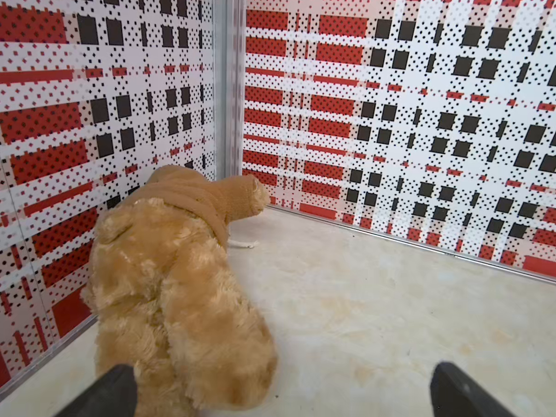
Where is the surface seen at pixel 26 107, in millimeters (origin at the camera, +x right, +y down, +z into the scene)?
(-204, -77, 253)

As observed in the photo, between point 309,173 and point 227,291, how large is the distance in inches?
14.10

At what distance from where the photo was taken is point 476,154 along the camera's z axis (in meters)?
0.448

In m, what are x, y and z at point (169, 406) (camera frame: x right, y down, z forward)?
(-0.069, 0.118, 0.200)

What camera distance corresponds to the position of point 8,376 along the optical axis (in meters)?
0.292

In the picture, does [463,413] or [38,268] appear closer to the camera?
[463,413]

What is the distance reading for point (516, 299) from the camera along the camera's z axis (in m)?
0.383

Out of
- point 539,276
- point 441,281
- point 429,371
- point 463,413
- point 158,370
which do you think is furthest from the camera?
point 539,276

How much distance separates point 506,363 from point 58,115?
18.44 inches

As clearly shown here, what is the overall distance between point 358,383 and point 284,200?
0.354m

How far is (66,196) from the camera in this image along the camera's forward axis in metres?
0.303

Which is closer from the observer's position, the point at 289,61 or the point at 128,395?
the point at 128,395

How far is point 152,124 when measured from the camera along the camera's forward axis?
39.2 cm

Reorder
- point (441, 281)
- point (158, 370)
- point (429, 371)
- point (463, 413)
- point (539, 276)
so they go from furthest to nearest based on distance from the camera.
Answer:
point (539, 276) → point (441, 281) → point (429, 371) → point (158, 370) → point (463, 413)

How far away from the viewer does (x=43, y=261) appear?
29.7cm

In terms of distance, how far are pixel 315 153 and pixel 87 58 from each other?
340 mm

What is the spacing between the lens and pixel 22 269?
281 mm

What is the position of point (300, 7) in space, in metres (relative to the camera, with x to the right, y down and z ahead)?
(0.032, -0.269, 0.439)

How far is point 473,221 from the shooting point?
0.490m

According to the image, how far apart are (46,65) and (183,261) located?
0.194 meters

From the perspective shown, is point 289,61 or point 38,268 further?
point 289,61

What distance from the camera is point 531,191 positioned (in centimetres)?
44.6

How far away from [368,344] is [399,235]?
27.4 centimetres
